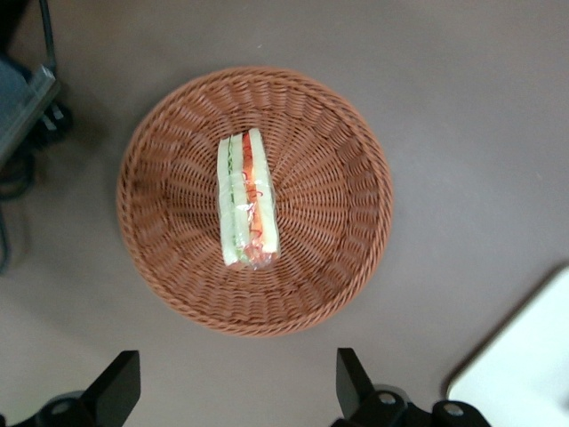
What depth does the camera see the tray at (524, 374) at? Use a full sentence.
=> The camera sees the tray at (524, 374) at a depth of 47.9 cm.
Please tell me the depth of the sandwich at (247, 200) as seen from the camera. Use a full sentence.
=> The estimated depth of the sandwich at (247, 200) from the camera is 32.2 cm.
closer to camera: the spot at pixel (40, 142) or the spot at pixel (391, 364)? Use a full sentence.
=> Weighing the spot at pixel (40, 142) against the spot at pixel (391, 364) for camera distance, the nearer is the spot at pixel (40, 142).
Calculate the distance from the basket at (348, 196) to the tray at (524, 374). Use a full sentence.
=> Measured in 3D, the distance from the basket at (348, 196) to the tray at (524, 374) is 36.2 cm.
Is the spot at pixel (460, 42) at less than 20 cm from the camera?
=> No.
In this photo, does the basket at (348, 196) lie less than 20 cm from the point the shot was taken from?
=> No.
Find out if the spot at pixel (462, 81) is farther than 66 cm from the camera
=> No.
For this image, determine the depth of the spot at pixel (265, 47). Use a full sentence.
=> The estimated depth of the spot at pixel (265, 47) from the camera is 38.6 cm.
